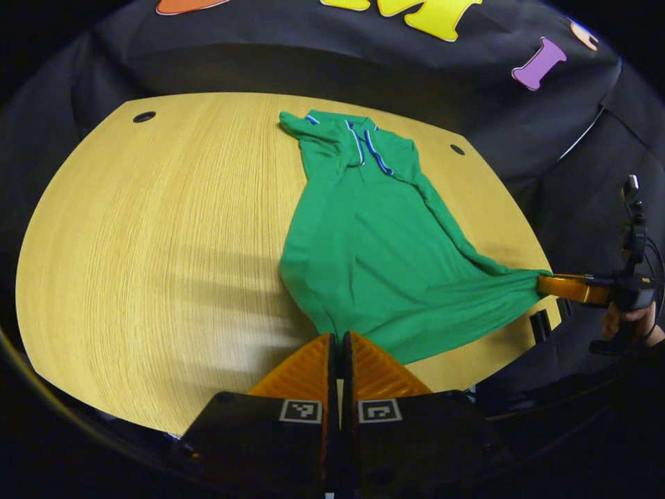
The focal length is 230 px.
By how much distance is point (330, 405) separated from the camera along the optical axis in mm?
67

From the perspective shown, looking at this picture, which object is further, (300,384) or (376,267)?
(376,267)

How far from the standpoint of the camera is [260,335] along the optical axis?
19.7 cm

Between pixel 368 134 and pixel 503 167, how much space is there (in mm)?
540

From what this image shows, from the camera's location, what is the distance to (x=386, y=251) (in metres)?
0.25

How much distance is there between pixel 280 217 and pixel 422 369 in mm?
271

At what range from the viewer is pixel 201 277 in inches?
8.34

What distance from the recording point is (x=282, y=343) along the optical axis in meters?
0.20

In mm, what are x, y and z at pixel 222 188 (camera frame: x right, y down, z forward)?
(-153, -96, 270)

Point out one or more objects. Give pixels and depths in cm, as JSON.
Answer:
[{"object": "wooden table", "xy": [158, 235], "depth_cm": 21.4}, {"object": "green shirt", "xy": [374, 242], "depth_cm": 25.8}]

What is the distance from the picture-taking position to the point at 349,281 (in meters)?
0.23

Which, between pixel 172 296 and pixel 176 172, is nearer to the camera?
pixel 172 296

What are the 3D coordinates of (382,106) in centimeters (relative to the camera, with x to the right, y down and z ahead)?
(13.3, -43.9, 47.1)

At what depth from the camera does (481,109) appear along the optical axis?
417 millimetres

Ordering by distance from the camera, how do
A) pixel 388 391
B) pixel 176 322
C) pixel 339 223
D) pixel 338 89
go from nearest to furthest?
pixel 388 391
pixel 176 322
pixel 339 223
pixel 338 89

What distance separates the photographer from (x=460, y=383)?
0.668ft

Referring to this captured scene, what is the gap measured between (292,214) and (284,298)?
0.12m

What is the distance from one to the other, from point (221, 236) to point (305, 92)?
45.8cm
